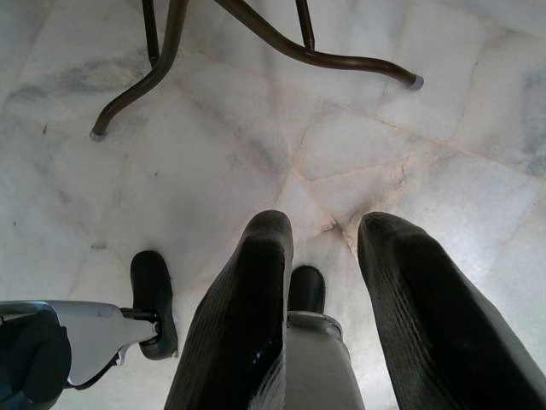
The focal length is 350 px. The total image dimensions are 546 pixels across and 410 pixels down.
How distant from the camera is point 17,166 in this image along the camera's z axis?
2.350ft

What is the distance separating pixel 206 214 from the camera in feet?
2.17

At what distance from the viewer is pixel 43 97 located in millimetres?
724

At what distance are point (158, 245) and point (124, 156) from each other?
19.6 centimetres

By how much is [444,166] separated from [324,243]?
26.4 cm

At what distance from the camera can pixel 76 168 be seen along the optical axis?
0.70 m

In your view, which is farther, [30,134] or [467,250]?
[30,134]

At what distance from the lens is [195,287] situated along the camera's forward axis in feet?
2.12

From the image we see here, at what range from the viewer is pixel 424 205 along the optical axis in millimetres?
621

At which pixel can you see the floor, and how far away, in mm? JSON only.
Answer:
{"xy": [426, 112], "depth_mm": 638}

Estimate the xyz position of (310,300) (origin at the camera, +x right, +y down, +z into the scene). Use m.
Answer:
(0.062, 0.170, 0.576)

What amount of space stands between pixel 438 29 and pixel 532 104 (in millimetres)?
222

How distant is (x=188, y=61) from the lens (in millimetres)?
692

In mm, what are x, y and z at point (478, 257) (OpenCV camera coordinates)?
(363, 103, 602)

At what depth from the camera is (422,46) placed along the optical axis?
0.65m

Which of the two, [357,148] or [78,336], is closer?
[78,336]

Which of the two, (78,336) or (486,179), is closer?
(78,336)

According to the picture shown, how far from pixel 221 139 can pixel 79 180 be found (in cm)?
31.0
